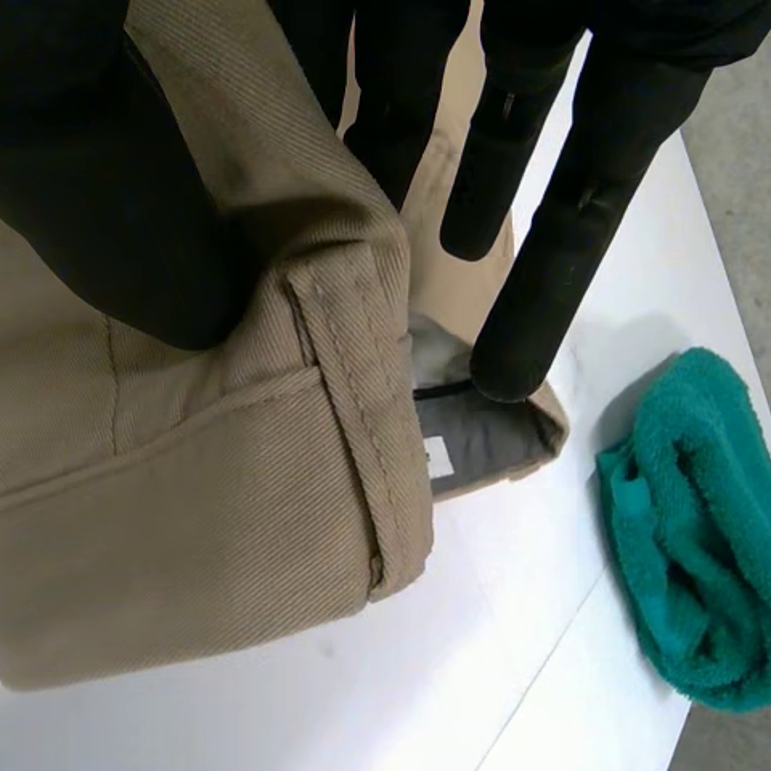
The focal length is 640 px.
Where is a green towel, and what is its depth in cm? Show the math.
Position in the image: (704, 564)
Endpoints: (652, 383), (759, 706)
Span in the image = √((759 - 652)² + (706 - 383)²) = 340 px
Real span ≈ 17.7 cm
Distance = focal length × real span / span in the image = 640 × 17.7 / 340 = 33.3 cm
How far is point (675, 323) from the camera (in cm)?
50.3
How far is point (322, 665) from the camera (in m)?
0.216
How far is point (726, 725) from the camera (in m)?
0.840
